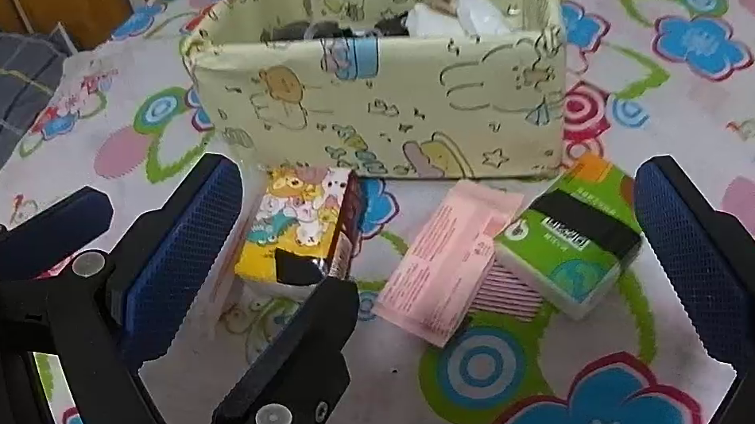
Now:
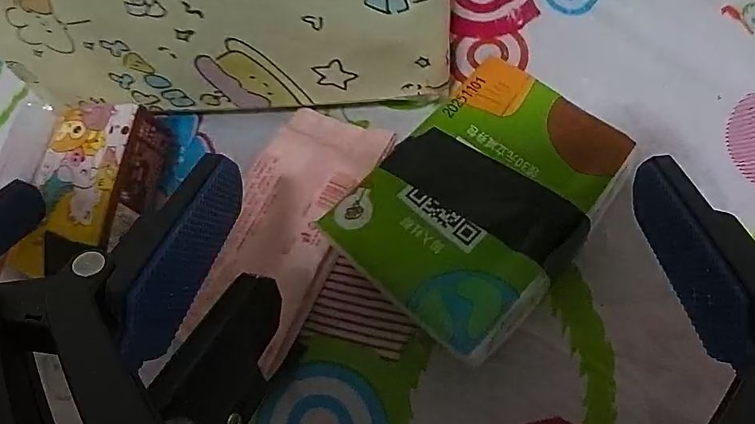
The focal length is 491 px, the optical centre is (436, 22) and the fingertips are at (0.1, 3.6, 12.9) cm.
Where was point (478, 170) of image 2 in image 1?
[583, 210]
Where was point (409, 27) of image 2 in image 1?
[546, 132]
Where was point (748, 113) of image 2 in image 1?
[736, 188]
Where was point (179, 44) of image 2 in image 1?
[397, 133]
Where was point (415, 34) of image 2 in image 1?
[548, 136]
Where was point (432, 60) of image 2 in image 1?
[554, 152]
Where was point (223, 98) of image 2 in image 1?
[412, 169]
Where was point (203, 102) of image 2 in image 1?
[394, 171]
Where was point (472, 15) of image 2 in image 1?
[568, 126]
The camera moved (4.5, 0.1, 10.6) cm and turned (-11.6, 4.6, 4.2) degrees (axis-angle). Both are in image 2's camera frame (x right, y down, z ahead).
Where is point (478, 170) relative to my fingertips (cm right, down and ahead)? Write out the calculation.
Match in image 1: (583, 210)
Lens distortion: too large to triangulate
Depth ≈ 11.8 cm
Right of the camera = (x - centre x) × depth / focal length = (478 - 436) × 11.8 / 491 = 1.0 cm
Down from the camera = (y - centre y) × depth / focal length = (170 - 22) × 11.8 / 491 = 3.6 cm
From the fingertips = (right, down, depth) - fingertips = (1.0, 3.6, 11.8) - (0.1, 3.6, 12.9) = (0.9, 0.0, -1.1) cm
If I closed now, would that point be between the fingertips? yes
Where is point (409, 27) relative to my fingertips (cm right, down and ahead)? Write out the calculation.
Match in image 1: (546, 132)
Lens distortion: too large to triangulate
Depth ≈ 13.7 cm
Right of the camera = (x - centre x) × depth / focal length = (409 - 436) × 13.7 / 491 = -0.8 cm
Down from the camera = (y - centre y) × depth / focal length = (27 - 22) × 13.7 / 491 = 0.1 cm
From the fingertips = (right, down, depth) - fingertips = (-0.8, 0.1, 13.7) - (0.1, 3.6, 12.9) = (-0.9, -3.5, 0.8) cm
If I closed now, would that point be between the fingertips? no
